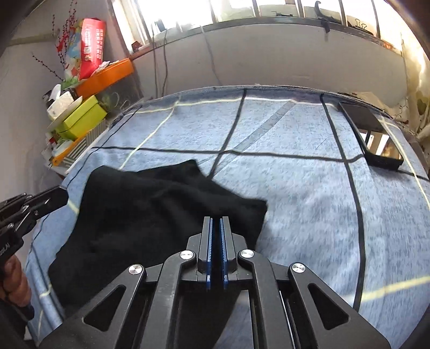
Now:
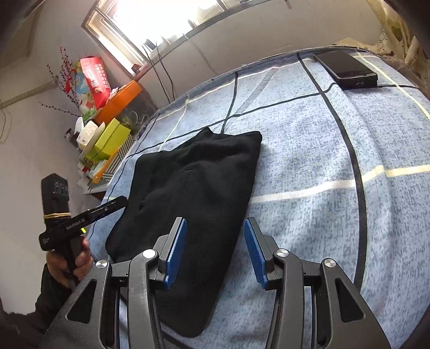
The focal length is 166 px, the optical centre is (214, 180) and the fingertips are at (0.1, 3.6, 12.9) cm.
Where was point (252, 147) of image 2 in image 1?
[251, 223]
